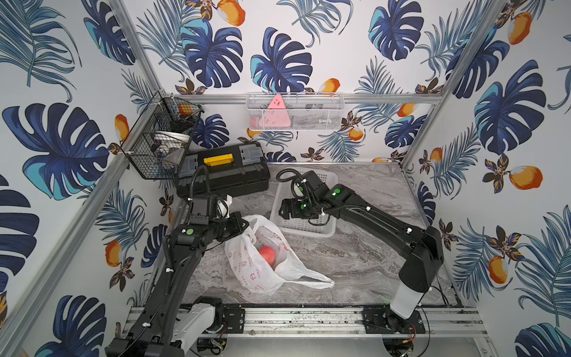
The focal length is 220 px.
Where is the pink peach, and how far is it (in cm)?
(269, 253), 83.8 cm
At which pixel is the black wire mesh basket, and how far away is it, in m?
(156, 148), 0.849 m
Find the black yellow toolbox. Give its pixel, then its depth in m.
(230, 170), 0.975 m
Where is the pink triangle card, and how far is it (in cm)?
(276, 116), 88.2 cm
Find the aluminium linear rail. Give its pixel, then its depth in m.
(260, 321), 0.767 m
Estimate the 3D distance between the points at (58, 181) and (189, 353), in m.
0.616
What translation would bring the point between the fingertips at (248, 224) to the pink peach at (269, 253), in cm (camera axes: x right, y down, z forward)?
6.5, 12.2, 7.2
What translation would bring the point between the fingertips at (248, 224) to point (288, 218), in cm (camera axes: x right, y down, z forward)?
13.6, -2.6, -4.4
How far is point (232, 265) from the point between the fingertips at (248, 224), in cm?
15.7
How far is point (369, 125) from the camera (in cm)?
108.1
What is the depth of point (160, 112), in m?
0.907
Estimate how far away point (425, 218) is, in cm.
107.3
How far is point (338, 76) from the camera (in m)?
0.896
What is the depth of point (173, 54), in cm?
82.9
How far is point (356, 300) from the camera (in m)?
0.807
